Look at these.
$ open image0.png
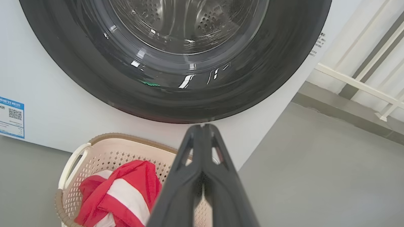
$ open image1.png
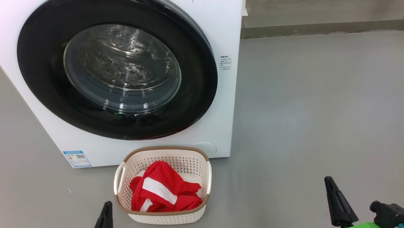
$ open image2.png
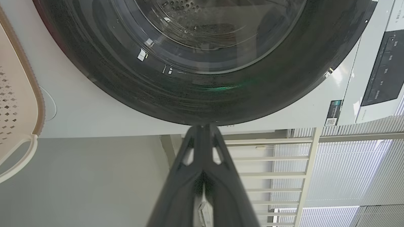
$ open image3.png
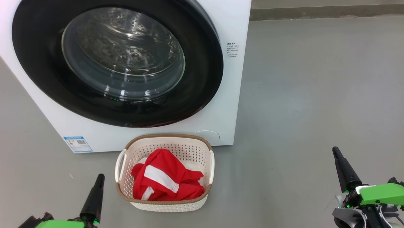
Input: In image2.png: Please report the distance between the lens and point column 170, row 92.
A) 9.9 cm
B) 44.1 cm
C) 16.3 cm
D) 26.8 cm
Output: B)
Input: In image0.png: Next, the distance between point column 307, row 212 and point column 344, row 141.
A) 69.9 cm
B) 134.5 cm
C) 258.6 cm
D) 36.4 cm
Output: A)
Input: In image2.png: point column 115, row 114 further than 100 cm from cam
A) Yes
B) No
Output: B)
